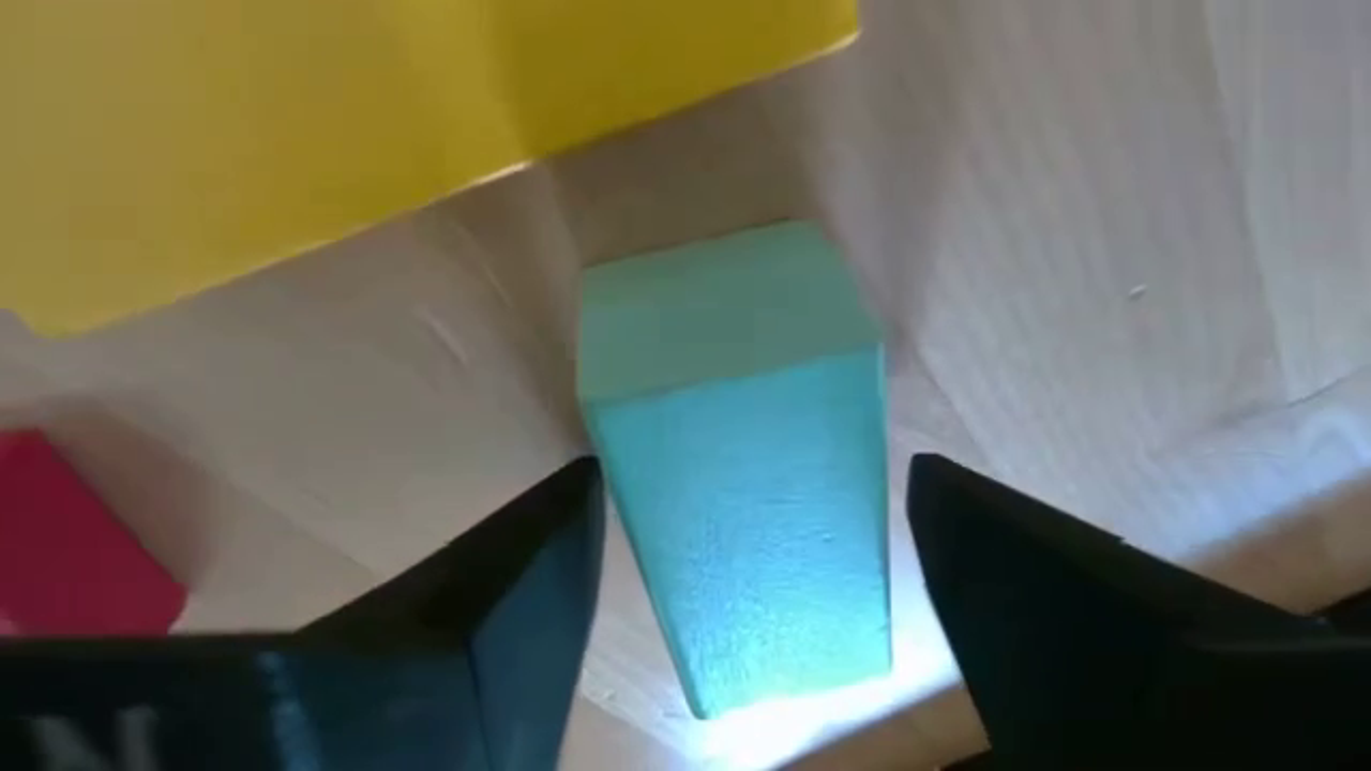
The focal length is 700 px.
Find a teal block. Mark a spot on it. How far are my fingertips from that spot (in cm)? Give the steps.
Where the fingertips would meet: at (751, 498), depth: about 10.9 cm
Teal block: at (731, 378), depth: about 7.7 cm
Forward = object depth - fingertip depth = 7.7 - 10.9 = -3.2 cm
Right of the fingertips: about -0.5 cm
Down from the fingertips: about -1.9 cm
Straight-line distance = sqrt(forward^2 + right^2 + down^2) = sqrt((-3.2)^2 + (-0.5)^2 + (-1.9)^2) = 3.8 cm
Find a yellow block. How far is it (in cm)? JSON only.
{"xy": [230, 127], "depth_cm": 6.4}
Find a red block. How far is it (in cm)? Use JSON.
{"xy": [82, 581], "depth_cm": 10.0}
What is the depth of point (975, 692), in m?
0.085
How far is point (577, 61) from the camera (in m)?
0.065
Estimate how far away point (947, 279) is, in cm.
9.9
